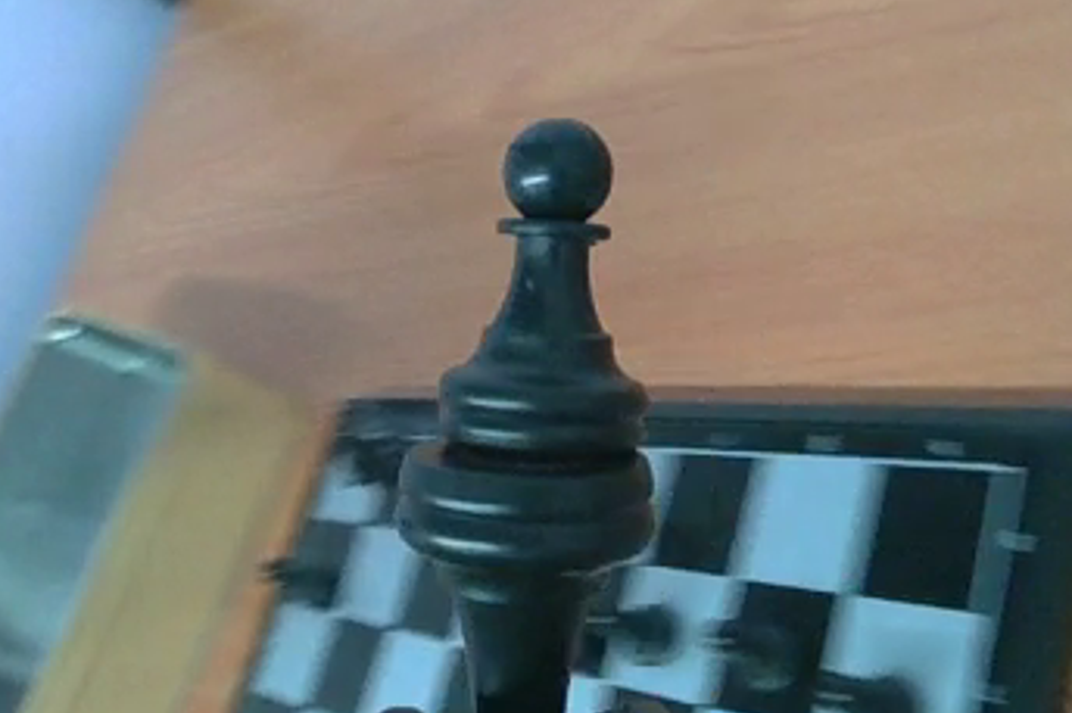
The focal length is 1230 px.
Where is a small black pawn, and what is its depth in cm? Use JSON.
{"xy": [880, 702], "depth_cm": 25.5}
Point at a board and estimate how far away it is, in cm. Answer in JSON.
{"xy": [902, 537], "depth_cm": 27.2}
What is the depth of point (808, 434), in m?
0.30
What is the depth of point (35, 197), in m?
0.85
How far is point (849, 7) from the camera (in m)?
0.38
